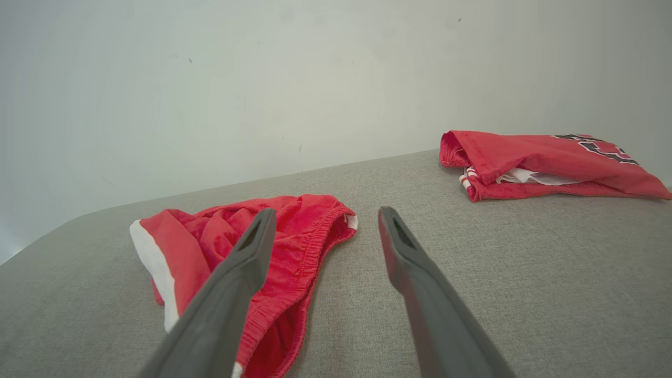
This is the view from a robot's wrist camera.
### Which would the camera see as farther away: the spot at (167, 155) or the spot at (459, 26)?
The spot at (167, 155)

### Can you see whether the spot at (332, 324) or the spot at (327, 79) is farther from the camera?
The spot at (327, 79)

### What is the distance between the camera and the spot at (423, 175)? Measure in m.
0.377 meters

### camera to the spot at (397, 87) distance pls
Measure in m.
0.573 meters

